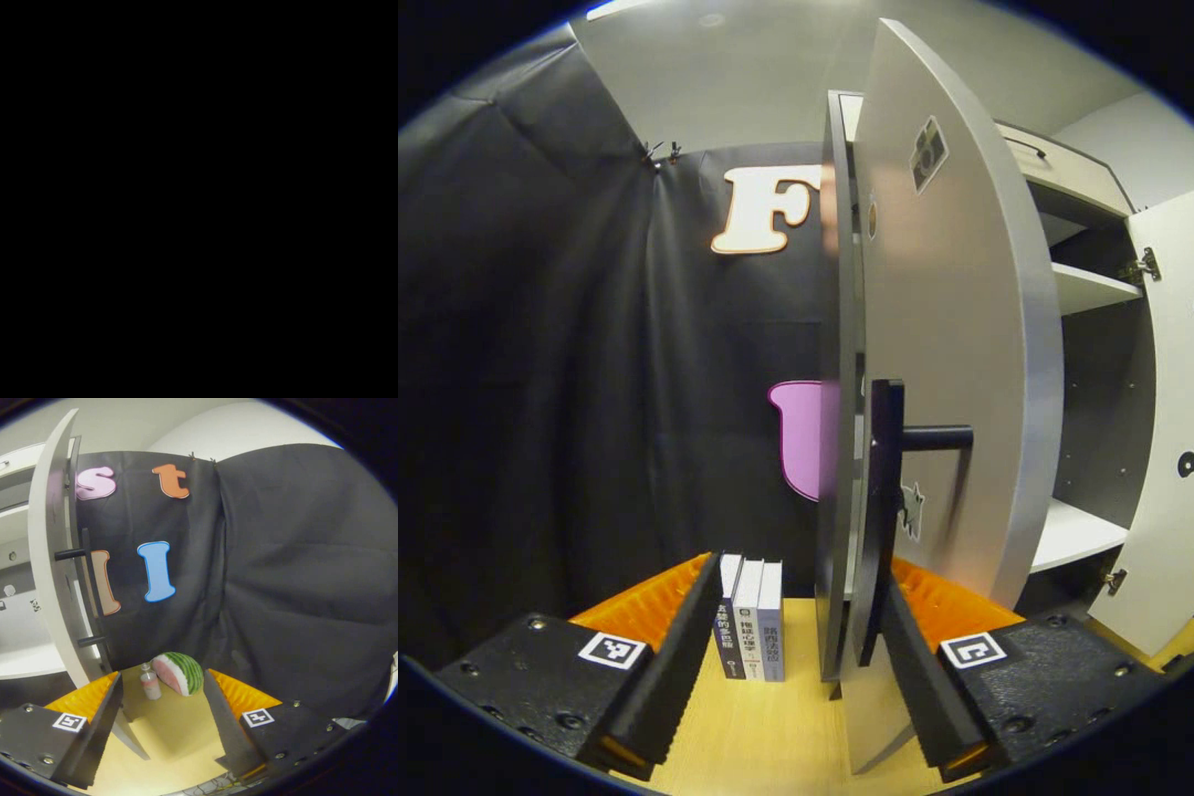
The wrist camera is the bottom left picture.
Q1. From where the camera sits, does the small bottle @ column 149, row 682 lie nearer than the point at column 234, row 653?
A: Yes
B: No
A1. A

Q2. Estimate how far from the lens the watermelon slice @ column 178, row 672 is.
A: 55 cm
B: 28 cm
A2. A

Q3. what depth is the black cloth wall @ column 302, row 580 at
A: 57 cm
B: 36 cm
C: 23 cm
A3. A

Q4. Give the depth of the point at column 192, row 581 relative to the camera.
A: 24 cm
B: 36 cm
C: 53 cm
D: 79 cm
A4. D

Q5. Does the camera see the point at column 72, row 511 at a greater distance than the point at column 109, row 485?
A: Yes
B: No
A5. B

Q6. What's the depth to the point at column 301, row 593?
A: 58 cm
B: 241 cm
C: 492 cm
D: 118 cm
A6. A

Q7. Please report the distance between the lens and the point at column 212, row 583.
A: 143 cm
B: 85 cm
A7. B

